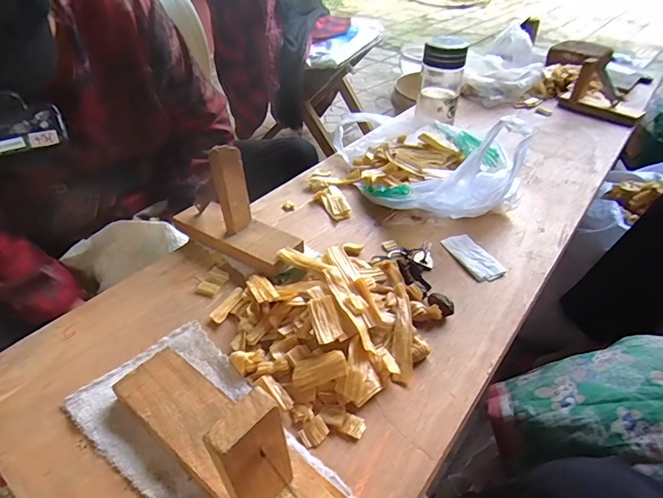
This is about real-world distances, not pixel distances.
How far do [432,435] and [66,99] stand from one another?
589mm

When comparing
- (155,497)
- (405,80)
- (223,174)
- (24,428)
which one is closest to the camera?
(155,497)

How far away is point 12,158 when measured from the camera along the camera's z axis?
1.428ft

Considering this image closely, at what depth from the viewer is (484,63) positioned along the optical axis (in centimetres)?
93.1

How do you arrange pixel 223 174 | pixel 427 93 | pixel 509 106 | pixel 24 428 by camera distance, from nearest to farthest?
1. pixel 24 428
2. pixel 223 174
3. pixel 427 93
4. pixel 509 106

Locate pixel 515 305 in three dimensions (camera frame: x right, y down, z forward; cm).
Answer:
(20.6, 6.3, 49.0)

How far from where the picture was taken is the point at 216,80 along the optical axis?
1.800 m

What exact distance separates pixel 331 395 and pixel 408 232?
0.286 meters

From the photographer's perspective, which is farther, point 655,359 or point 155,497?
point 655,359

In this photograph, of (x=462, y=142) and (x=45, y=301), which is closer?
(x=45, y=301)

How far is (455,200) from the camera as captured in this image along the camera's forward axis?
526 millimetres

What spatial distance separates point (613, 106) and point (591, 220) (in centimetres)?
26.6

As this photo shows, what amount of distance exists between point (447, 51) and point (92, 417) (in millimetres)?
670

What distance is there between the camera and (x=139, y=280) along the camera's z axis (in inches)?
20.33

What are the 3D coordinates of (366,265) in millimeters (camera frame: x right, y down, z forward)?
(41, 19, 524)

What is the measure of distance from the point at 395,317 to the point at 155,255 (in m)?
0.371

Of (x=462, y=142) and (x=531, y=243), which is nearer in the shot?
(x=531, y=243)

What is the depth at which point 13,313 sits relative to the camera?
0.596 meters

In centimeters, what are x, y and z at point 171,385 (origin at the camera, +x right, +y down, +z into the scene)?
(-14.0, 11.9, 38.1)

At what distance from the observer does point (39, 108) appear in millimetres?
446

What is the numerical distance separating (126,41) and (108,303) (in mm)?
364

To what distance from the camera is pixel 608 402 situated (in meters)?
0.542

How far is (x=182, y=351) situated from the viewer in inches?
17.14
